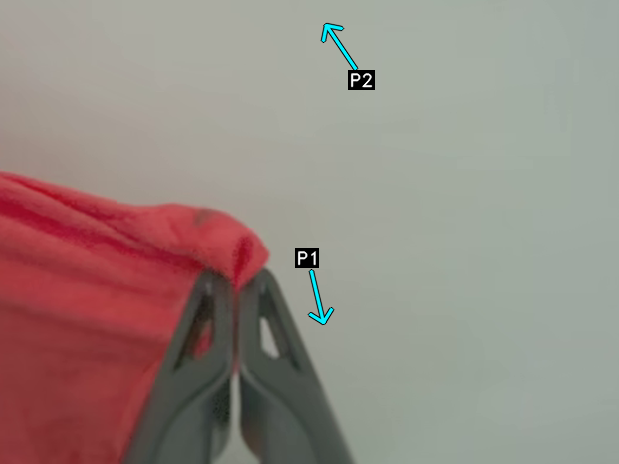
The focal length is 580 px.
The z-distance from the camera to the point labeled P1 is 28 centimetres.
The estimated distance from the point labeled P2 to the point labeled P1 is 13 centimetres.
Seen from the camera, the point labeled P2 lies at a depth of 21 centimetres.
